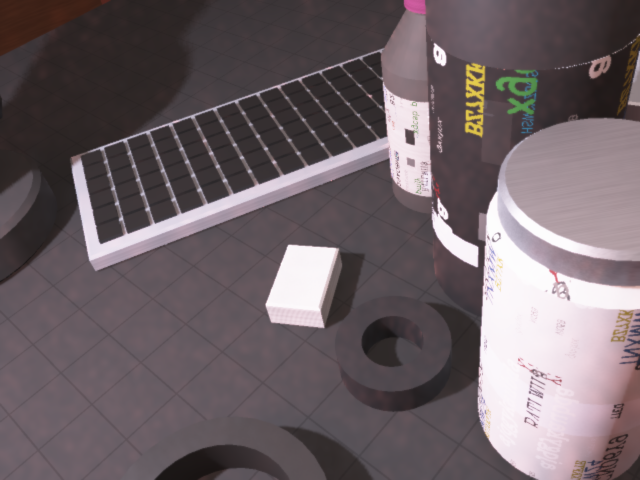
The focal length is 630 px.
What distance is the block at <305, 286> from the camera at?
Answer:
That's 360 mm.
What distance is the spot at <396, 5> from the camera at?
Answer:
That's 637 mm.
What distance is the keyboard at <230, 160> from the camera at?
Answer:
That's 464 mm.
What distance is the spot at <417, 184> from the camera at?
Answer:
That's 400 mm.
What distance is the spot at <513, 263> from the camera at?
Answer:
That's 203 mm.
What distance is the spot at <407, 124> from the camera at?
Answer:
That's 371 mm.
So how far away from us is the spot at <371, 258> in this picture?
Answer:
Around 393 mm.
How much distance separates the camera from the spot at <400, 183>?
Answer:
About 411 mm from the camera.
